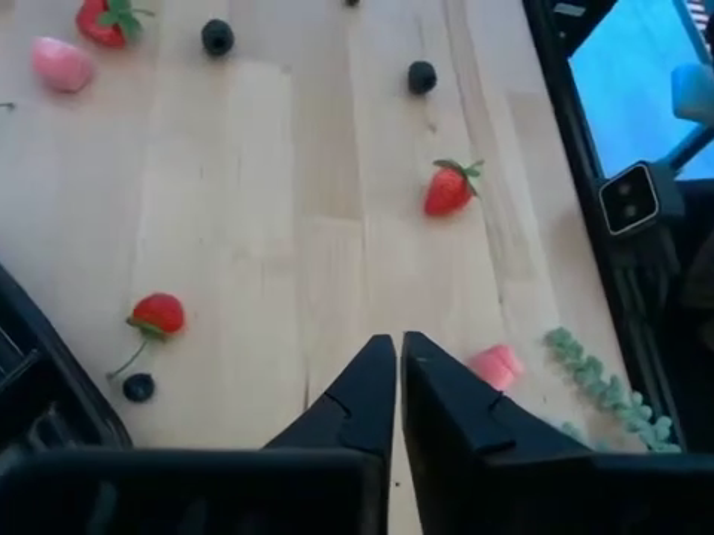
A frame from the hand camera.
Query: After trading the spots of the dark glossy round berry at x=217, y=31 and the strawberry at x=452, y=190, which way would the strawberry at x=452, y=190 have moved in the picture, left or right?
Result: Left
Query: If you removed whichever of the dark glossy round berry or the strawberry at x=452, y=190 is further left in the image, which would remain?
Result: The strawberry
